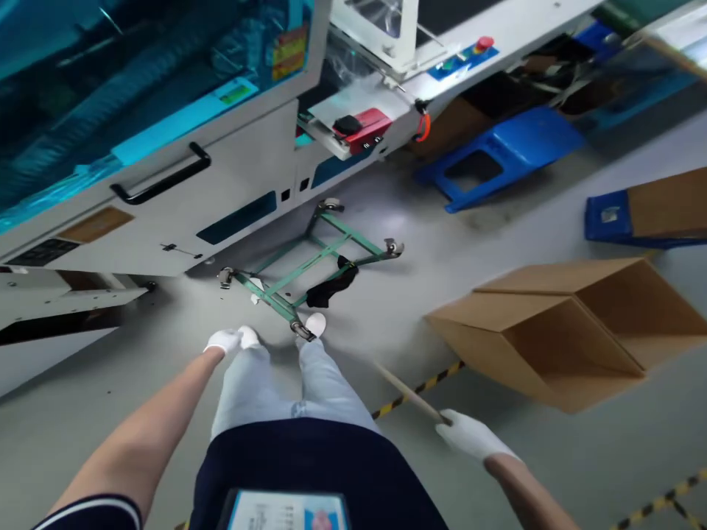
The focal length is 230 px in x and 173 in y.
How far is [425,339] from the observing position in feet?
5.050

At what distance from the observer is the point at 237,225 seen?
3.056 ft

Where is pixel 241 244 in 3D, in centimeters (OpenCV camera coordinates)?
(-61.0, -15.2, 117.7)

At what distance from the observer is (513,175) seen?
1.344 meters

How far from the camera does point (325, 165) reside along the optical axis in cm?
94.2

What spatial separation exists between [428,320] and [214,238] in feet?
4.233

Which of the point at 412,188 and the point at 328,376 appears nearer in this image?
the point at 328,376

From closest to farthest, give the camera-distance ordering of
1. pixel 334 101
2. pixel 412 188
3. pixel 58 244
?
pixel 58 244
pixel 334 101
pixel 412 188

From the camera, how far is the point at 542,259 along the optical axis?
6.647 ft

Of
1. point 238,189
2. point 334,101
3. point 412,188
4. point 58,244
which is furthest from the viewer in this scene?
point 412,188

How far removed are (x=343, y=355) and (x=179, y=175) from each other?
1.370 m

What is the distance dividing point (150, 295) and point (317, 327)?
3.281 feet

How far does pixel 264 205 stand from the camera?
0.909 m

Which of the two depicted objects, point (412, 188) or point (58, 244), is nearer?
point (58, 244)

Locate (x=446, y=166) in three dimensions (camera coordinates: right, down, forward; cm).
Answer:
(46.6, -70.7, 146.6)

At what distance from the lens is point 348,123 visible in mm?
554

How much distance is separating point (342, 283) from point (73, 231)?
3.821 feet

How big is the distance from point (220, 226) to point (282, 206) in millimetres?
327

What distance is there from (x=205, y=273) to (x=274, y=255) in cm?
42.4

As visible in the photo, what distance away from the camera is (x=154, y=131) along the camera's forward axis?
1.189 feet

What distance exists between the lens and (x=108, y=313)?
3.249 ft

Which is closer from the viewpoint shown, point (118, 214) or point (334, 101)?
point (118, 214)

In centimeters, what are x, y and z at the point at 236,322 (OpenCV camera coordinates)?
(-66.4, 44.9, 121.8)
